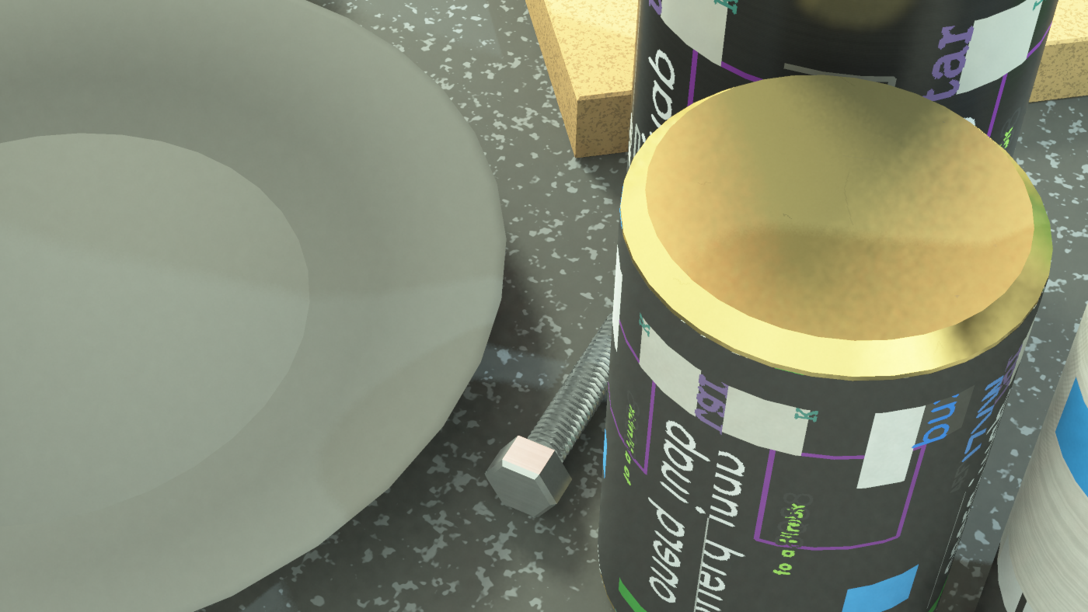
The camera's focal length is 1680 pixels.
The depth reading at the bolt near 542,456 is 0.367 meters.
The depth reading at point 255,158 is 0.446 meters.
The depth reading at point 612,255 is 0.432 meters.
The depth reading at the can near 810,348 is 0.265 meters.
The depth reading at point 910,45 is 0.319 meters.
